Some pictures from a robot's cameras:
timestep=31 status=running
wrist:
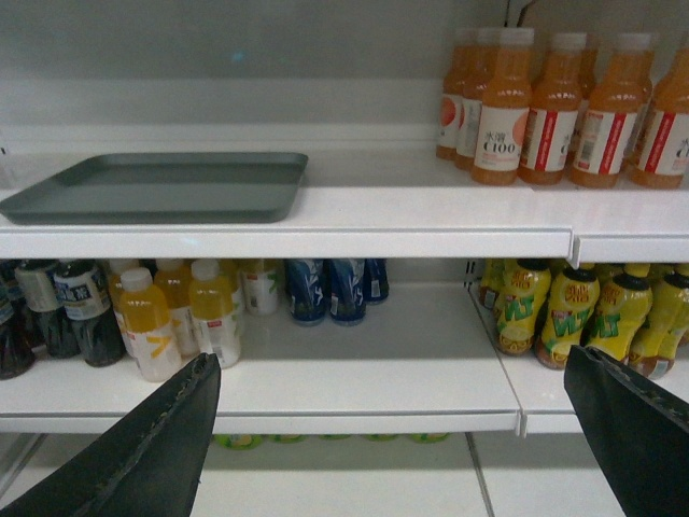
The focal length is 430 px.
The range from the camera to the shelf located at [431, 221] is 50.0 cm.
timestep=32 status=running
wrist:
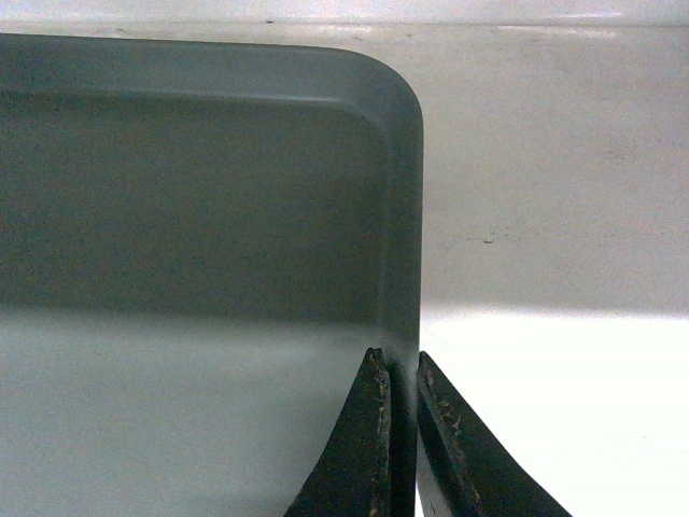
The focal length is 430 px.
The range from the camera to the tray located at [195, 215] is 13.9 cm.
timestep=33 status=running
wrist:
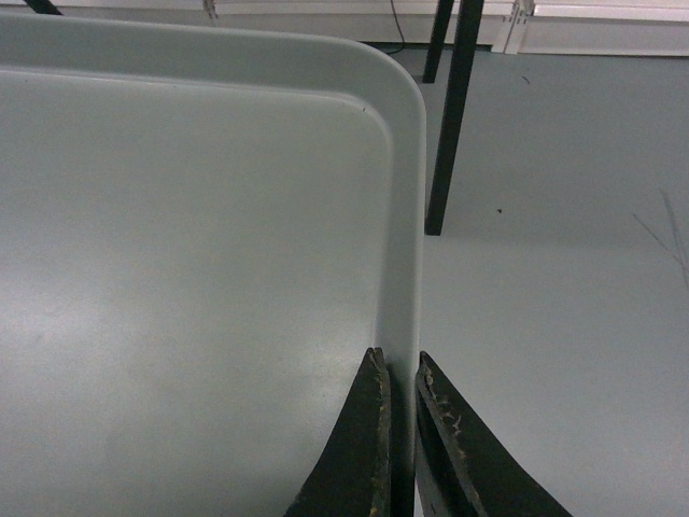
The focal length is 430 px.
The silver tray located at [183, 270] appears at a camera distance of 11.5 cm.
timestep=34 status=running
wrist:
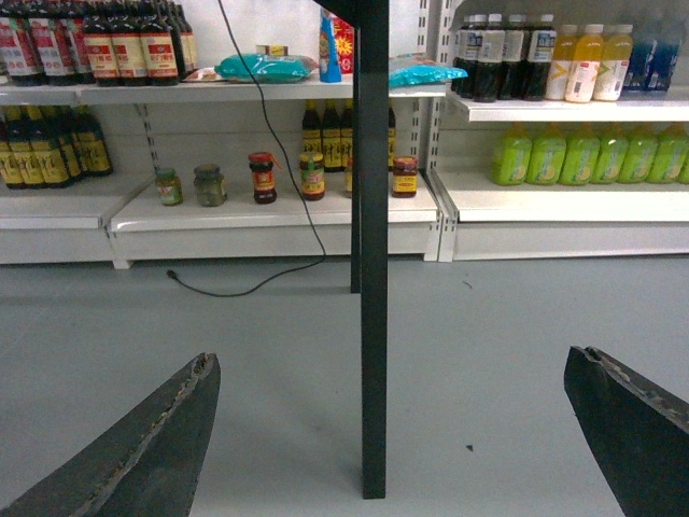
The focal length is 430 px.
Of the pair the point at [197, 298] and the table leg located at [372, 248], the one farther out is the point at [197, 298].
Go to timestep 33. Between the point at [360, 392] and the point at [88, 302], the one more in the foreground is the point at [360, 392].
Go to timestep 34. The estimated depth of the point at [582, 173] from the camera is 130.7 cm.
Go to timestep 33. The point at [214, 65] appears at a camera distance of 13.9 cm.
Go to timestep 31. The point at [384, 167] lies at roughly 68.6 cm from the camera.
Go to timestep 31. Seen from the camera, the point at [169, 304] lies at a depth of 65.4 cm.
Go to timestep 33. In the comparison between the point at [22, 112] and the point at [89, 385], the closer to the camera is the point at [89, 385].
